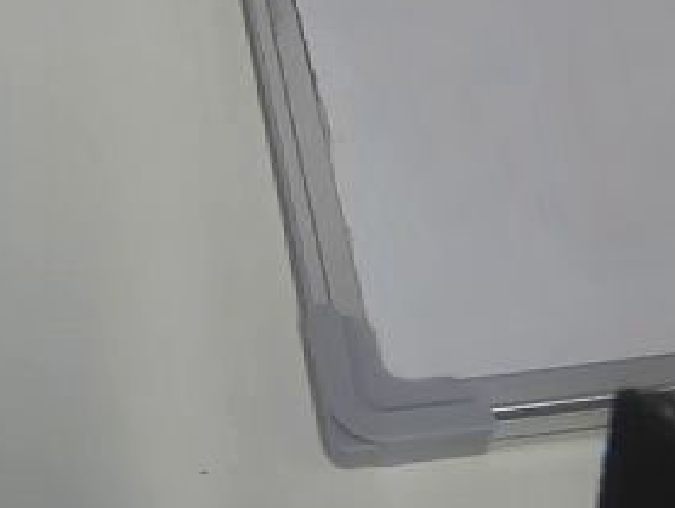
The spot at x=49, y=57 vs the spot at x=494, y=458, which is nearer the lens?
the spot at x=494, y=458
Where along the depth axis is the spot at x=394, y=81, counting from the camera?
43.8 cm
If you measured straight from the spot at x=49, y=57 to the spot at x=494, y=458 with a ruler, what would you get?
22.1 cm
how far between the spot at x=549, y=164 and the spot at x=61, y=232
16.9 cm
